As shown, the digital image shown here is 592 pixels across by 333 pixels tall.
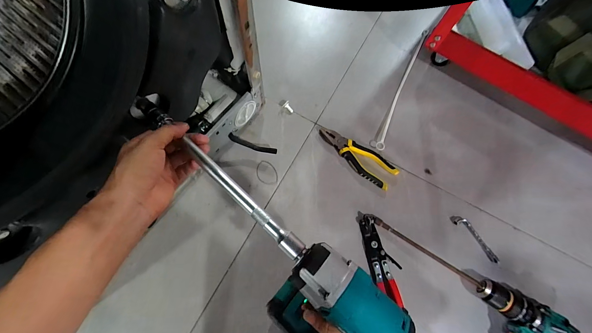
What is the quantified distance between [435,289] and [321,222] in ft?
0.81

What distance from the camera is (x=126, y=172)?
0.26 metres

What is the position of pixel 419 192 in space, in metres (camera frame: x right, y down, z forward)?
(0.266, 0.055, 0.561)

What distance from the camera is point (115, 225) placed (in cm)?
24.8

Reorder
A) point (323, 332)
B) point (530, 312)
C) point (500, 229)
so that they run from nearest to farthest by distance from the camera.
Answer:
point (323, 332) → point (530, 312) → point (500, 229)

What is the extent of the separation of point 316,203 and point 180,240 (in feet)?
0.94

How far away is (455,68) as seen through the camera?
0.60 meters

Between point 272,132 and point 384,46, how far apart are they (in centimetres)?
34.5

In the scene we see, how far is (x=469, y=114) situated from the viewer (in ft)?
2.02

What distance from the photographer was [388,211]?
55.3 centimetres

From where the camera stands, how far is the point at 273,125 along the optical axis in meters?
0.59

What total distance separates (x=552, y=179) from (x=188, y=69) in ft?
2.52

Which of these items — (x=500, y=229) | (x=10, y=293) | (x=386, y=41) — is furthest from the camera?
(x=386, y=41)

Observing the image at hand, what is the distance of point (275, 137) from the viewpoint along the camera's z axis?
1.927 ft

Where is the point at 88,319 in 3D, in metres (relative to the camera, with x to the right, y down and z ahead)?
(-0.366, 0.270, 0.462)

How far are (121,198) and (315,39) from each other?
1.885 ft

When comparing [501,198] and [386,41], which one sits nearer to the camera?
[501,198]

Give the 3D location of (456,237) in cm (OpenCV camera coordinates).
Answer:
(33.0, 14.6, 53.7)

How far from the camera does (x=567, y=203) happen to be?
0.58m

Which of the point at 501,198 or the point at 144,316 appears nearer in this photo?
the point at 144,316

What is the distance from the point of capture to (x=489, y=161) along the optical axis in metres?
0.58

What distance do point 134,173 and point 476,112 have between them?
69.3cm

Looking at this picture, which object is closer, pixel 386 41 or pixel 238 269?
pixel 238 269
